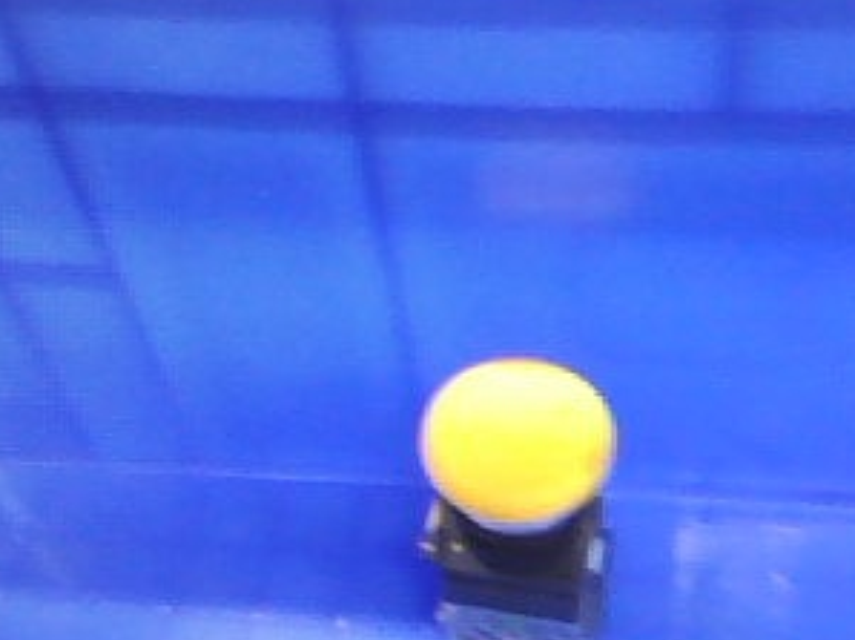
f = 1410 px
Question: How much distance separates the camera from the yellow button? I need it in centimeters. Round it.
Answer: 28 centimetres

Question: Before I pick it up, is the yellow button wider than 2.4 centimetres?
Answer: Yes

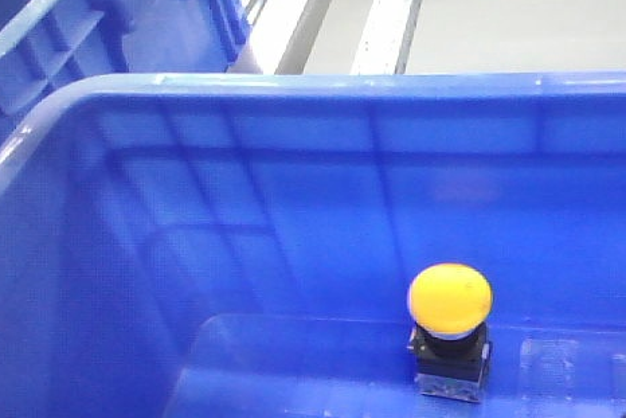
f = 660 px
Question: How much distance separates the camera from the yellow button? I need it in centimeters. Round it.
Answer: 30 centimetres

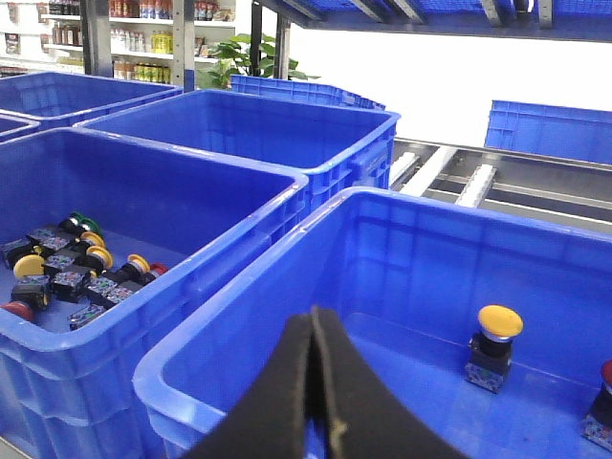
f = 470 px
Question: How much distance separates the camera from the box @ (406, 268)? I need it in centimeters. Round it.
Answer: 50 centimetres

